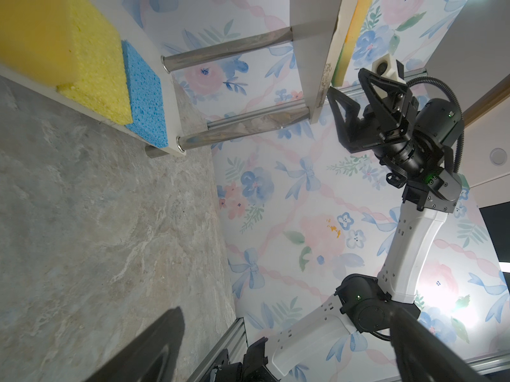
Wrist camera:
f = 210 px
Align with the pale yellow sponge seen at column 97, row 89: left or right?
left
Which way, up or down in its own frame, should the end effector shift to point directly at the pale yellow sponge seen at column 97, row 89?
up
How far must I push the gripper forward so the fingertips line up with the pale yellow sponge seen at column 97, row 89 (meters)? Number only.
0.193
